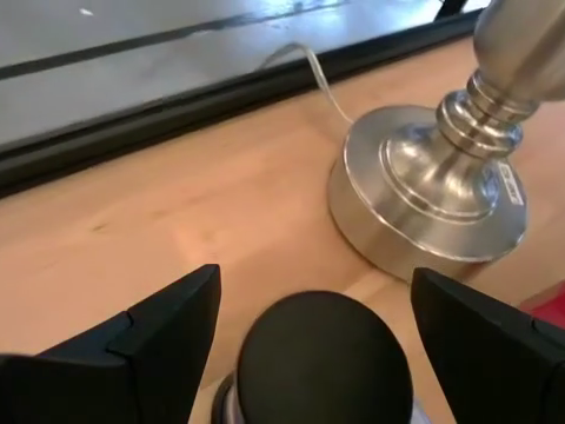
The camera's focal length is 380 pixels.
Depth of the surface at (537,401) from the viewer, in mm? approximately 61 mm
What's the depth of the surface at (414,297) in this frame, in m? approximately 0.11 m
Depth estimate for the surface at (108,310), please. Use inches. approximately 7 in
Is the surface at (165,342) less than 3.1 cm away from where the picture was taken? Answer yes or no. no
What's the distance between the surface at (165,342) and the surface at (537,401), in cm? approximately 6 cm
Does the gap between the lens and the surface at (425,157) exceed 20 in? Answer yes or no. no
